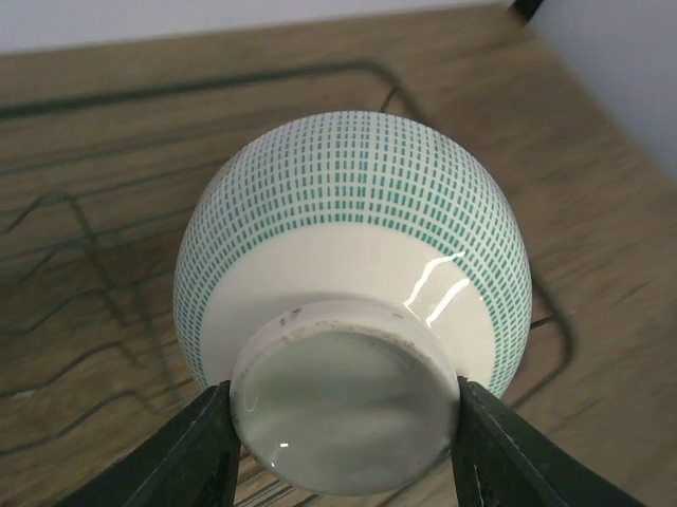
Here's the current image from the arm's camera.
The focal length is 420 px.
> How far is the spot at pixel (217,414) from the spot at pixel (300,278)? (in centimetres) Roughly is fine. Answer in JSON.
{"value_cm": 3}
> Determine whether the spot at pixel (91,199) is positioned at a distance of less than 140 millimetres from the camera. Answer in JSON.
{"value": false}
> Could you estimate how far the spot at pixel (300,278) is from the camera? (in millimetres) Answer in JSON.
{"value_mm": 87}
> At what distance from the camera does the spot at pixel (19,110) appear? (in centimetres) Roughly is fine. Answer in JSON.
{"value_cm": 34}
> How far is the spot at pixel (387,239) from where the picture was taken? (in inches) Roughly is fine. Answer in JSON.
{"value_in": 3}
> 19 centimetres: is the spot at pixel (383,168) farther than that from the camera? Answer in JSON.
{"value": false}
